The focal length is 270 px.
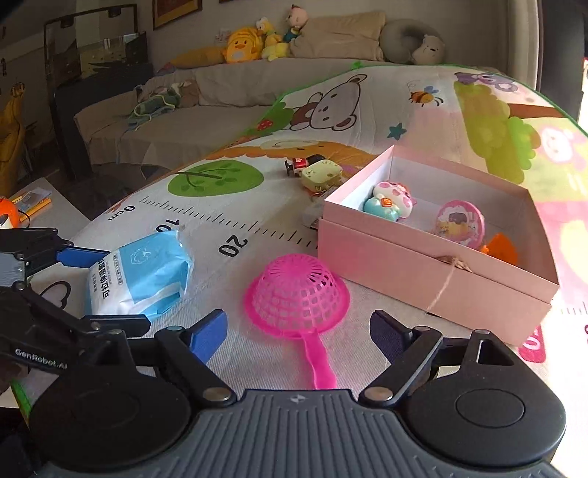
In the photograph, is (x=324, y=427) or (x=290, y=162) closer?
(x=324, y=427)

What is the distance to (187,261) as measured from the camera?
0.206 metres

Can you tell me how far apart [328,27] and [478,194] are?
1.310 meters

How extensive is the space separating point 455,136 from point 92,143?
219.1 centimetres

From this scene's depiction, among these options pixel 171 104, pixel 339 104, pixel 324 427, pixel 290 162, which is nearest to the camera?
pixel 324 427

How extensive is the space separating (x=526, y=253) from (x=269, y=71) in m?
1.467

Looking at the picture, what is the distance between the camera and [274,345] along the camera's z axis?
18.8cm

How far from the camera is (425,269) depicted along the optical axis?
0.595ft

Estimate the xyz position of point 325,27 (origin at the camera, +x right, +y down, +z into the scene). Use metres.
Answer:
(0.137, -1.130, 1.069)

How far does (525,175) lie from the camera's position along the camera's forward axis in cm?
33.2

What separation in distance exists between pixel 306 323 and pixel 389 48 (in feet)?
4.290

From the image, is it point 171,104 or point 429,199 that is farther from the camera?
point 171,104

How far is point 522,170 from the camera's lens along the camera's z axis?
0.337 metres

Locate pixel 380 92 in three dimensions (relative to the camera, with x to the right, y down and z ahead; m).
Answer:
(0.205, -0.390, 0.587)

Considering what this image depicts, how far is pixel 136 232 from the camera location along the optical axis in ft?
0.984

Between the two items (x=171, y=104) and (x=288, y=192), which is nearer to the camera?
(x=288, y=192)

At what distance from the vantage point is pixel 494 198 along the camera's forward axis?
285mm

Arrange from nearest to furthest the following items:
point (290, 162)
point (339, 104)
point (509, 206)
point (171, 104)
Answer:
point (509, 206), point (290, 162), point (339, 104), point (171, 104)

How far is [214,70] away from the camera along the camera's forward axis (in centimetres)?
141.3

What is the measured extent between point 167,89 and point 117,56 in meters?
1.073

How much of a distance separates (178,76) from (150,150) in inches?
36.19

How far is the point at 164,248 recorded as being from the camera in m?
0.203

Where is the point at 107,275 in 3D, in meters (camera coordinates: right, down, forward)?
(-0.152, 0.022, 0.179)
